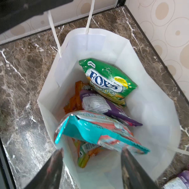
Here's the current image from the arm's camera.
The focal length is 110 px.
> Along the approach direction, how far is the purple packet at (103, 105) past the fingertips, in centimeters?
13.2 centimeters along the approach axis.
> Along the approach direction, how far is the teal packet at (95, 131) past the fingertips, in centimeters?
3.2 centimeters along the approach axis.
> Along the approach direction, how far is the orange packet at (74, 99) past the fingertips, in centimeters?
23.9 centimeters along the approach axis.
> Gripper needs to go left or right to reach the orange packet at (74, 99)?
It's left for the orange packet at (74, 99).
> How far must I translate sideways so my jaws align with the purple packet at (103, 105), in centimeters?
I'd say 2.9 centimeters to the right.
